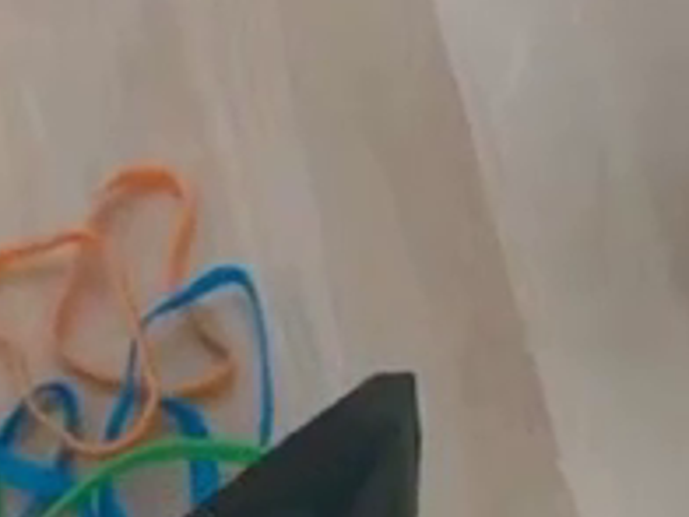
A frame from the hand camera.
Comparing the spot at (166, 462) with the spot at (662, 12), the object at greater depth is the spot at (662, 12).
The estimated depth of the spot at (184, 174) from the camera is 31.8 cm.
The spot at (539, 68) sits 33.5 cm from the camera.
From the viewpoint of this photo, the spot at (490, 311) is 29.8 cm away.
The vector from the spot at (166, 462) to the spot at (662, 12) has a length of 20.0 cm.
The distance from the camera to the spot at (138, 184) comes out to 31.6 cm.
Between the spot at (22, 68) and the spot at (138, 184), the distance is 5.2 cm.
